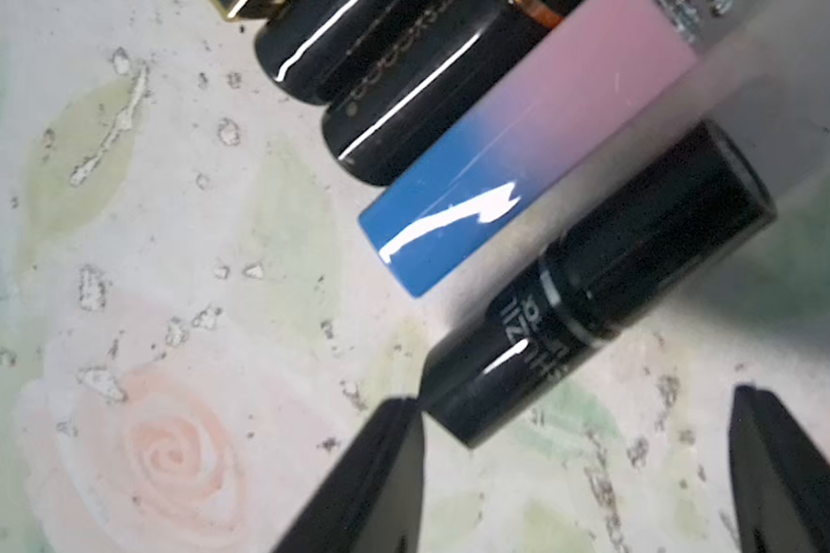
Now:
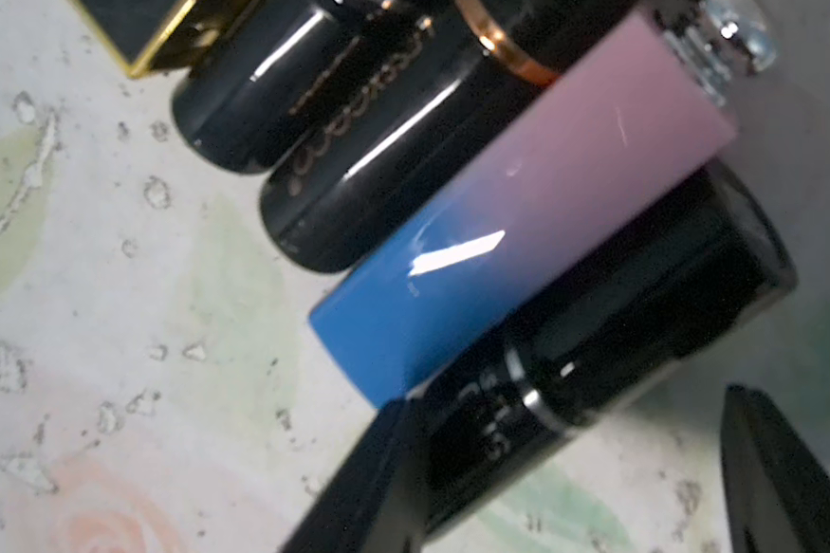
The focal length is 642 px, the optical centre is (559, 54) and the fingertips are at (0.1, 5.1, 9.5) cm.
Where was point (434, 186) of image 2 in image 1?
[466, 105]
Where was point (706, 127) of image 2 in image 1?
[679, 59]
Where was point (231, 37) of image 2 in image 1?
out of view
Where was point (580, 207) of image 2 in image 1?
[579, 122]
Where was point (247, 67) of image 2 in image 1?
[315, 15]
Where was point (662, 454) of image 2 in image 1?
[647, 352]
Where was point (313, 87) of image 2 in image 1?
[367, 31]
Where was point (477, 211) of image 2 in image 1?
[498, 127]
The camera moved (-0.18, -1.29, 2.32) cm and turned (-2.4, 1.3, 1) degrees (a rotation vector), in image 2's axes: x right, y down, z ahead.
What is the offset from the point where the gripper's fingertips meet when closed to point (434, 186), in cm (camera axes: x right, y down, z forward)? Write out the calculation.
Same point in image 1: (466, 105)
Lens distortion: small
Without the rotation = (466, 105) rotated by (2.4, -1.3, -1) degrees = (452, 80)
Disparity in y = 80 - 186 = -106 px
Pixels from centre = 80 - 54 = 26 px
Depth = (focal length * move down - pixels from centre * move ahead) / disparity = (642 * (-1.29) - 26 * 2.32) / (-106) = (-828.18 - 60.32) / (-106) = -888.5 / (-106) = 8.4 cm
Right of the camera = (x - centre x) * depth / focal length = (434 - 559) * 8.4 / 642 = -1.6 cm
Down from the camera = (y - centre y) * depth / focal length = (186 - 54) * 8.4 / 642 = 1.7 cm
From the fingertips = (right, down, depth) - fingertips = (-1.6, 1.7, 8.4) - (0.1, 5.1, 9.5) = (-1.7, -3.4, -1.1) cm
Would closing now pinch that exact spot? no
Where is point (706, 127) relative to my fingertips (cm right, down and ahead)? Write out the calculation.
Same point in image 1: (679, 59)
Lens distortion: small
Without the rotation = (679, 59) rotated by (2.4, -1.3, -1) degrees = (664, 30)
Disparity in y = 30 - 127 = -97 px
Pixels from centre = 30 - 54 = -24 px
Depth = (focal length * move down - pixels from centre * move ahead) / disparity = (642 * (-1.29) - (-24) * 2.32) / (-97) = (-828.18 - (-55.68)) / (-97) = -772.5 / (-97) = 8.0 cm
Right of the camera = (x - centre x) * depth / focal length = (706 - 559) * 8.0 / 642 = 1.8 cm
Down from the camera = (y - centre y) * depth / focal length = (127 - 54) * 8.0 / 642 = 0.9 cm
From the fingertips = (right, down, depth) - fingertips = (1.8, 0.9, 8.0) - (0.1, 5.1, 9.5) = (1.7, -4.2, -1.5) cm
Would closing now pinch that exact spot? no
